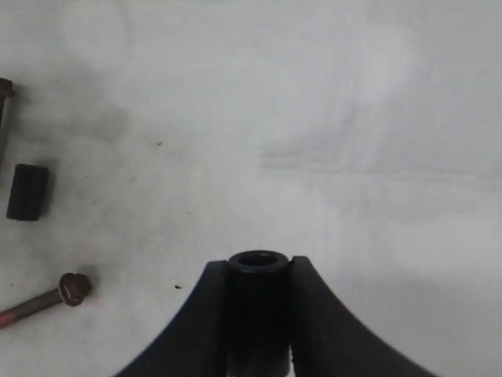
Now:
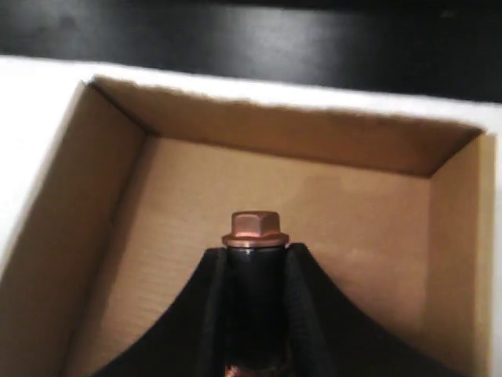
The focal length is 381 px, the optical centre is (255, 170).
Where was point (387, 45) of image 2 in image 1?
out of view
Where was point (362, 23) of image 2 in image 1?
out of view
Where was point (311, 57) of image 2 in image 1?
out of view
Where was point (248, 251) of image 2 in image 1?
moved
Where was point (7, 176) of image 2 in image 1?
out of view
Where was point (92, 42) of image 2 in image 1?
out of view
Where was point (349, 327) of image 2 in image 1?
on the gripper
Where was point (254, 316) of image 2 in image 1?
moved
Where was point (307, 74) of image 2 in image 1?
out of view
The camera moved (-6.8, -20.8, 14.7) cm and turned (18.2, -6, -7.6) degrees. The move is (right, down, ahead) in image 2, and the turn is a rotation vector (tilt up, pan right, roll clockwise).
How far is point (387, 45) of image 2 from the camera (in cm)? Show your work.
In image 1: out of view, so can't triangulate
Depth by eye ≈ 22.9 cm
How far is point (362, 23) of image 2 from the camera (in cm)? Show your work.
In image 1: out of view, so can't triangulate
Depth by eye ≈ 23.6 cm
